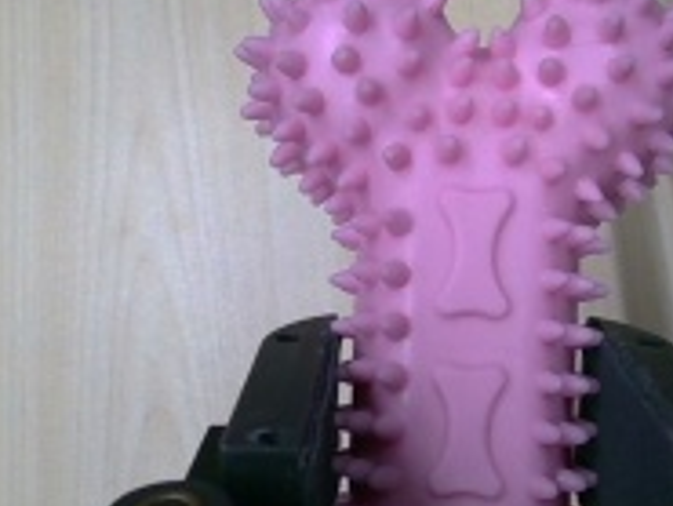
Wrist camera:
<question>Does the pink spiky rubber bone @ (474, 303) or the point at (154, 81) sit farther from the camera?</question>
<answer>the point at (154, 81)</answer>
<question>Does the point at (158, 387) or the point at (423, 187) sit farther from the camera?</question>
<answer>the point at (158, 387)</answer>
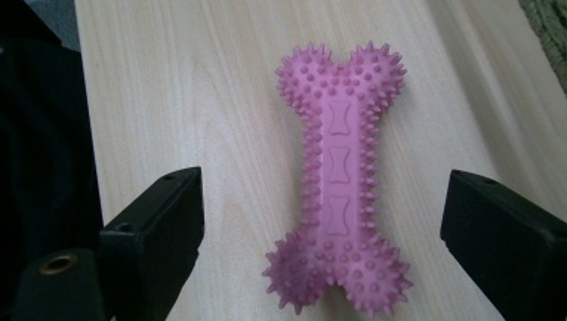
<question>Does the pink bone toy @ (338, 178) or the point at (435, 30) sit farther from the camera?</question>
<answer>the point at (435, 30)</answer>
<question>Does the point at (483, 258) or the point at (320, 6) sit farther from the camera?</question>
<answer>the point at (320, 6)</answer>
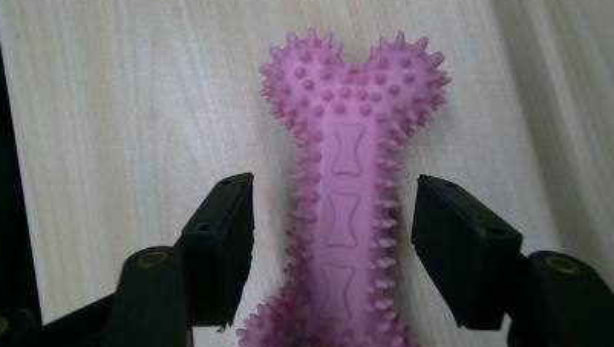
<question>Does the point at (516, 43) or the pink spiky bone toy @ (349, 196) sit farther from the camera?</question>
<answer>the point at (516, 43)</answer>
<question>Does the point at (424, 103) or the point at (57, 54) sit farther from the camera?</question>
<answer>the point at (57, 54)</answer>
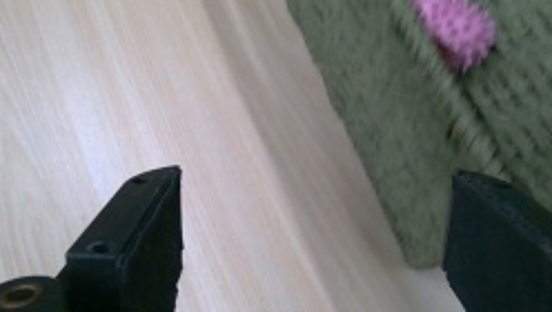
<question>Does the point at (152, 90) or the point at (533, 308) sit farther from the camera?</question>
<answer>the point at (152, 90)</answer>
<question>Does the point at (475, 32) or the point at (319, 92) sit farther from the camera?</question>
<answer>the point at (319, 92)</answer>
